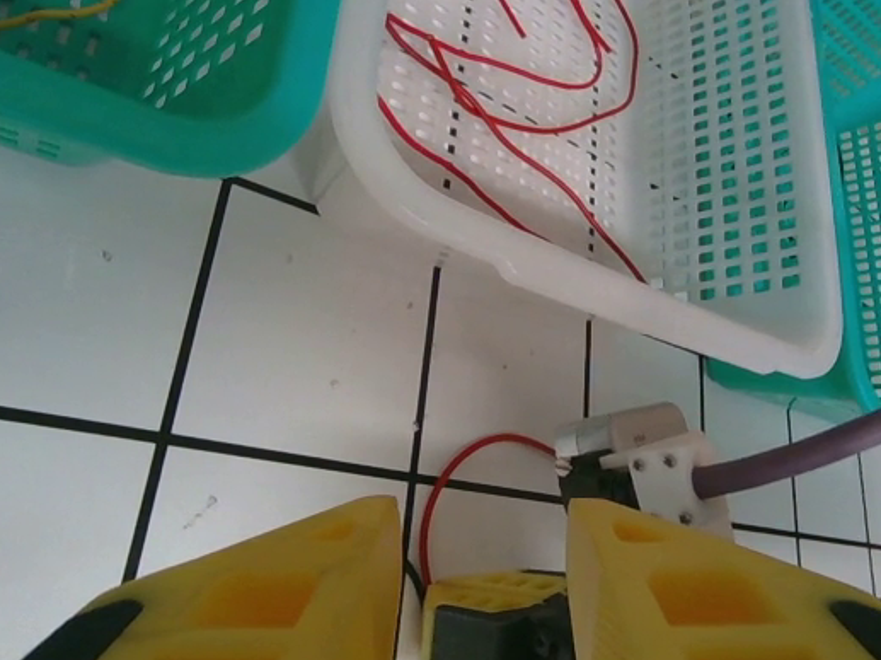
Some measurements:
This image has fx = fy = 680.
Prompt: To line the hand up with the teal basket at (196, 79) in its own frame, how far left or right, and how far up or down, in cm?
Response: You'd move 8.4 cm to the left and 3.8 cm up.

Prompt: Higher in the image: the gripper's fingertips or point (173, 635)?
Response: The gripper's fingertips are higher in the image.

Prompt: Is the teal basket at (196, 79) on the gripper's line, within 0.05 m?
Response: No.

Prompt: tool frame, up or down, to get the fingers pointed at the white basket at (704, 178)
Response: Move the gripper down.

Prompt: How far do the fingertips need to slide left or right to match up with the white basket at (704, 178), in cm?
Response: 12.8 cm to the right or so.

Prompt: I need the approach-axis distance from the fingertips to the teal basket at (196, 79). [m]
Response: 0.137 m along the approach axis.

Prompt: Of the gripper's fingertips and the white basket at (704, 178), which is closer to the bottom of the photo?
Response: The gripper's fingertips are closer to the bottom edge than the white basket at (704, 178).

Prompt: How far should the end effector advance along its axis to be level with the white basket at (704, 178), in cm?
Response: Something like 29.7 cm.

